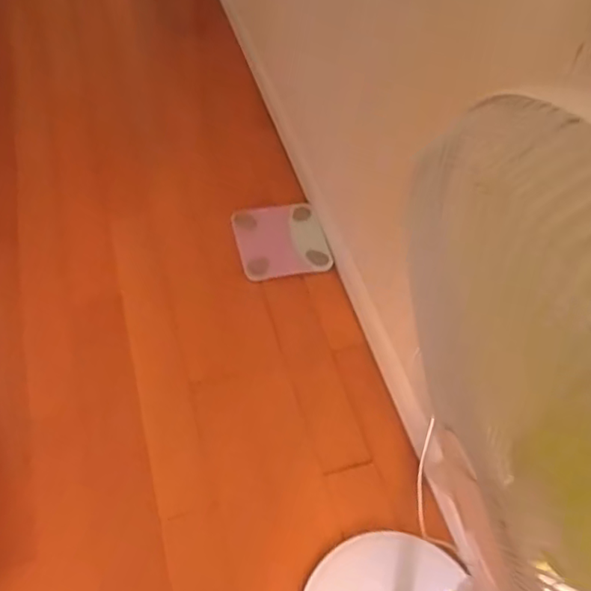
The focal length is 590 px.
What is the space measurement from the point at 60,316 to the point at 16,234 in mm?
370

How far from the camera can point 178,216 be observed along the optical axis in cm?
184.3

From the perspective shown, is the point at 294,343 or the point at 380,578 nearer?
the point at 380,578

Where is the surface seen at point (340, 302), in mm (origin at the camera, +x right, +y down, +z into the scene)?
(126, 20, 1651)

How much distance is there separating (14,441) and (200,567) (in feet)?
1.76

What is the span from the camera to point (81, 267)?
173.0 cm

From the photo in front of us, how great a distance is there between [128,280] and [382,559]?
99.0 centimetres

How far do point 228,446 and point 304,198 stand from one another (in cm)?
86.3

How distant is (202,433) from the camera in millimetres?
1371

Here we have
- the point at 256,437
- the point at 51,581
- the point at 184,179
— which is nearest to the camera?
the point at 51,581

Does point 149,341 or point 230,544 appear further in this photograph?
point 149,341

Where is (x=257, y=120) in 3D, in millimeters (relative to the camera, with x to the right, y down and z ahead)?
(-143, -663, 2239)

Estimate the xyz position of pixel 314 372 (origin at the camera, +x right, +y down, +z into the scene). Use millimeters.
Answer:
(48, 194, 1501)

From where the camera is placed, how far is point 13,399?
4.835 feet

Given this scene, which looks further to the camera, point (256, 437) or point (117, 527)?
point (256, 437)

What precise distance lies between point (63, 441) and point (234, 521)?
44.3 cm

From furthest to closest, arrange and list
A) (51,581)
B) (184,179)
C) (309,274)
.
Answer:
(184,179) → (309,274) → (51,581)

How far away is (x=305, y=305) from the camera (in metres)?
1.64

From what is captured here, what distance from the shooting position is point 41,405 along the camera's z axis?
4.775ft

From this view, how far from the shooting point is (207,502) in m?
1.31

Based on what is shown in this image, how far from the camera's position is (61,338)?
5.153 feet

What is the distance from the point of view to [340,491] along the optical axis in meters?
1.35

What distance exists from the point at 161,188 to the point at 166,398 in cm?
82.9
